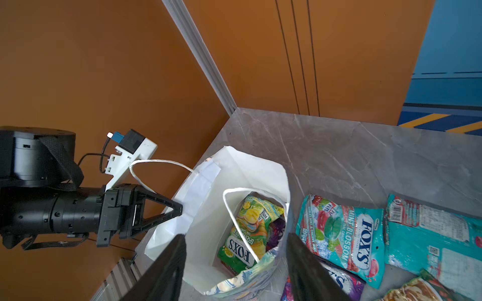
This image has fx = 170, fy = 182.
Depth of the bag near column 206, row 198 from the viewer in cm? No need to be exact.
33
how far left-right is the bag near column 206, row 198 relative to the hand
Give it in cm. No need to be exact.
5 left
